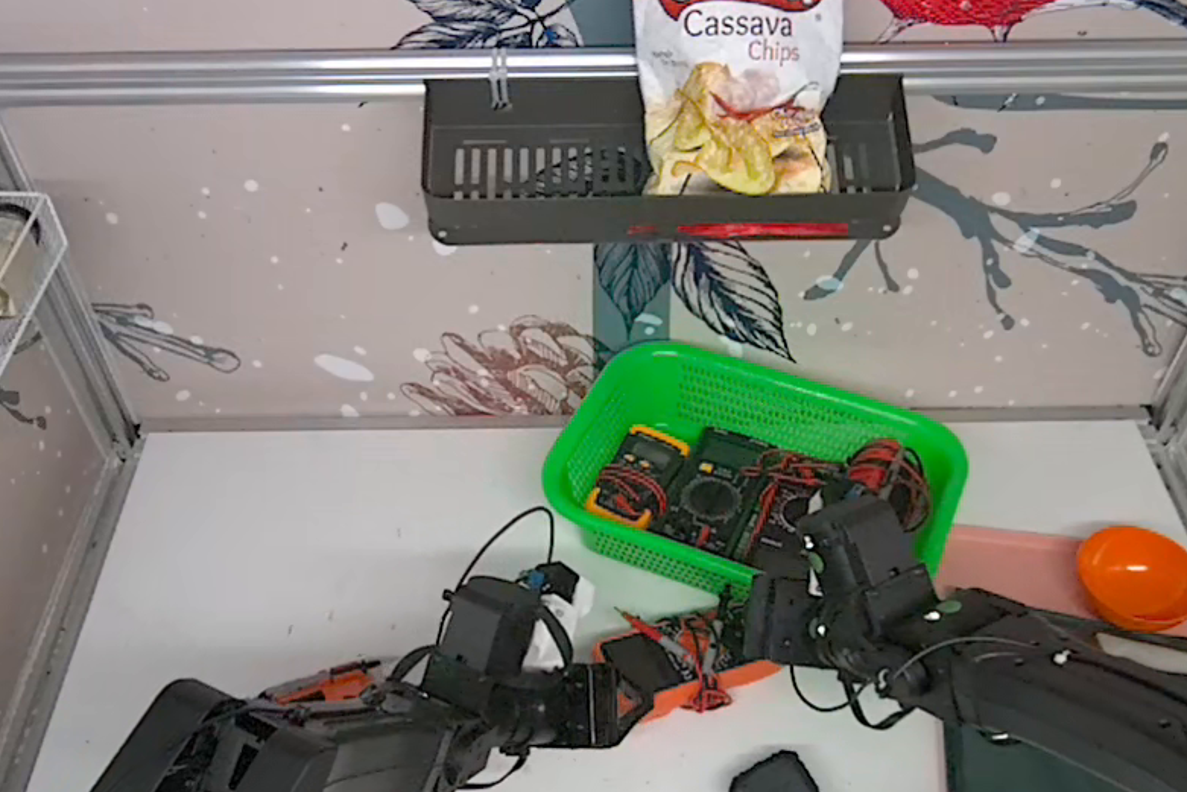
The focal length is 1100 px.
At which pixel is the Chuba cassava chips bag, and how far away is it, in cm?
(742, 87), 85.1 cm
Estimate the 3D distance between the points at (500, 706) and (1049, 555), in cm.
61.1
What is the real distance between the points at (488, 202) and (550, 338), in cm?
27.8
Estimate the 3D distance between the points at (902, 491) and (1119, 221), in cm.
37.2
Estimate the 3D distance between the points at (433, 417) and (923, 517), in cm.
55.4
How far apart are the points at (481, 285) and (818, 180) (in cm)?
40.4
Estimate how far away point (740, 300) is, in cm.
118.9
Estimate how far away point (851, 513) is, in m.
0.732
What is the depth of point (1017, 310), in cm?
120.6
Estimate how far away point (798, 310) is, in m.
1.196
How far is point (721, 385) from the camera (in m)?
1.169
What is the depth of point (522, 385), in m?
1.250
